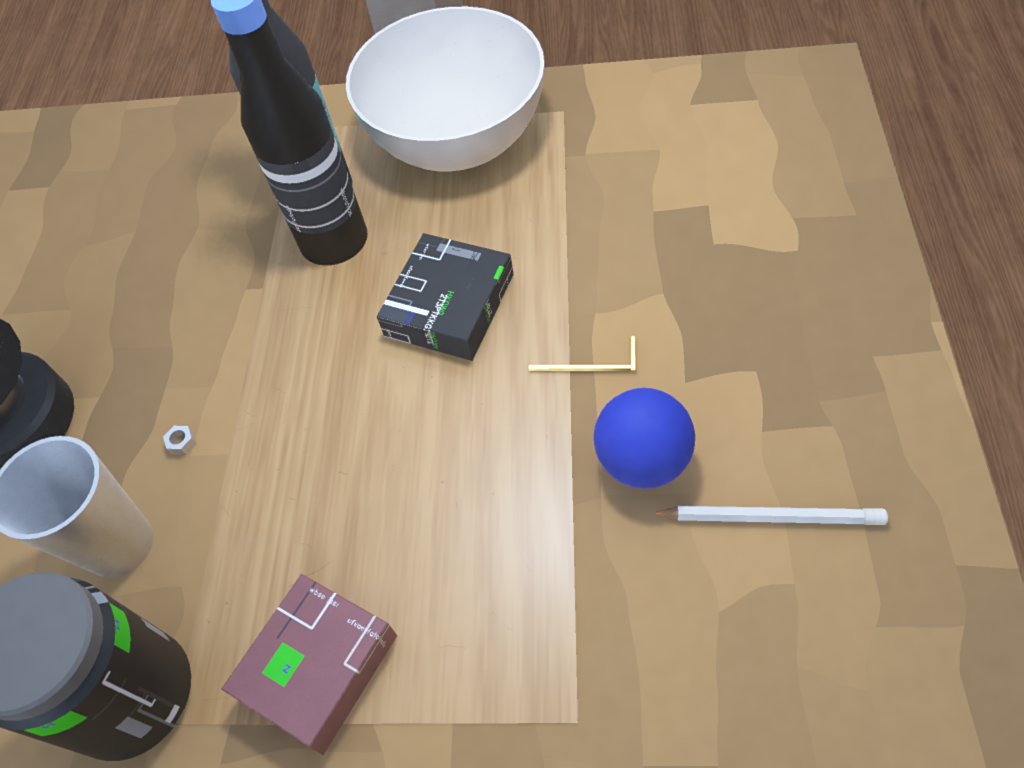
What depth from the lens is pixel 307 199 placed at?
0.672 metres

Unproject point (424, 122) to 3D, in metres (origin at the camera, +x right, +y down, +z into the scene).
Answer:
(-0.081, -0.241, 0.812)

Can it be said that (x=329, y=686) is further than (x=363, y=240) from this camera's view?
No

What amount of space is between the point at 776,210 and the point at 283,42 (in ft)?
1.333

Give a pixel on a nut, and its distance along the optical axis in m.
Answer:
(175, 436), 0.660 m

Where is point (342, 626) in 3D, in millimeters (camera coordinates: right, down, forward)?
(-105, 150, 544)

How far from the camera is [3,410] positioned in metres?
0.636

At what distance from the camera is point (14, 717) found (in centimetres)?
44.4

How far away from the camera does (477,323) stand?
0.660 meters

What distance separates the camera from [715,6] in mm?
2209

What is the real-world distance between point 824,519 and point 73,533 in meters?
0.470

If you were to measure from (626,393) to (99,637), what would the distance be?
0.339m

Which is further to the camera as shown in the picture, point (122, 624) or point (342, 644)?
point (342, 644)

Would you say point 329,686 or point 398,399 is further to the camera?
point 398,399

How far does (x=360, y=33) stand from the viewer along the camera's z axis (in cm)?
229.5

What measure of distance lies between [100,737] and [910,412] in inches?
21.74

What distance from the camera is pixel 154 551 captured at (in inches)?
24.29

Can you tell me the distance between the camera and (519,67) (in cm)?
78.6
